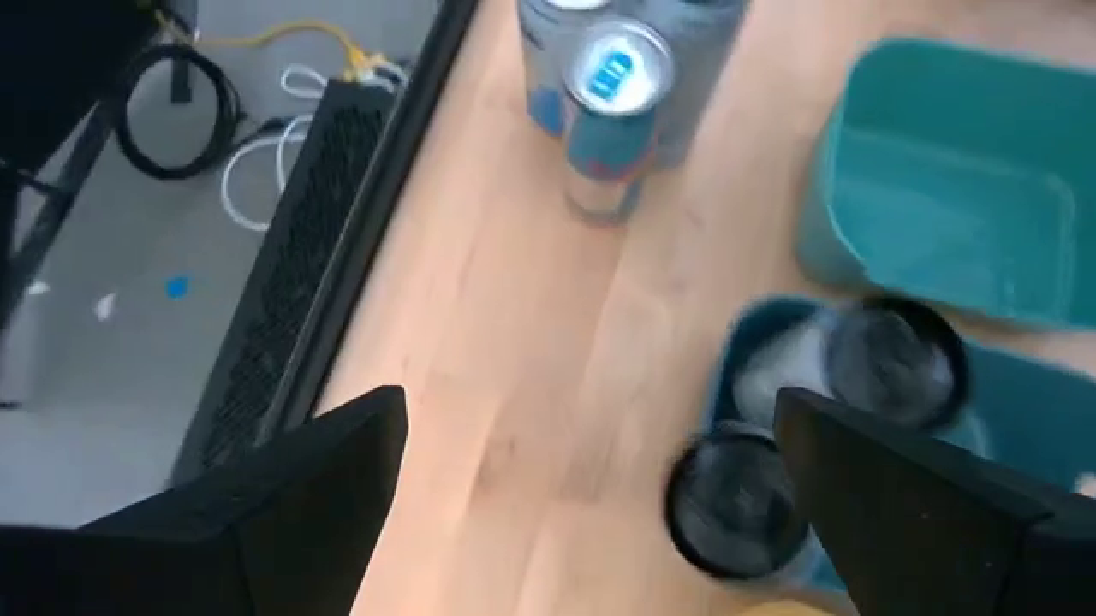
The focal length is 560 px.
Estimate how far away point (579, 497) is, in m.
0.342
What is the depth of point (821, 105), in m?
0.397
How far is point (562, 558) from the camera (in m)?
0.334
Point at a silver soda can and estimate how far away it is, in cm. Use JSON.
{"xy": [619, 76], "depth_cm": 25.7}
